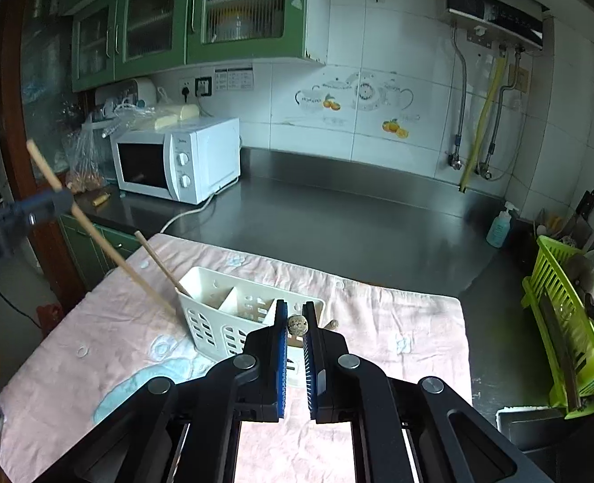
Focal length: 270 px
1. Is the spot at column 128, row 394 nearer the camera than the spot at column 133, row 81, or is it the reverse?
the spot at column 128, row 394
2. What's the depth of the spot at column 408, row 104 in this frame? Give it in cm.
81.8 centimeters
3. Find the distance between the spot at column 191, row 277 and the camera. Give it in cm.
37.2 centimeters
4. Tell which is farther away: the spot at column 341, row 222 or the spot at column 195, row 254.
the spot at column 341, row 222
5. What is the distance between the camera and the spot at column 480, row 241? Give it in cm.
80.4 centimeters
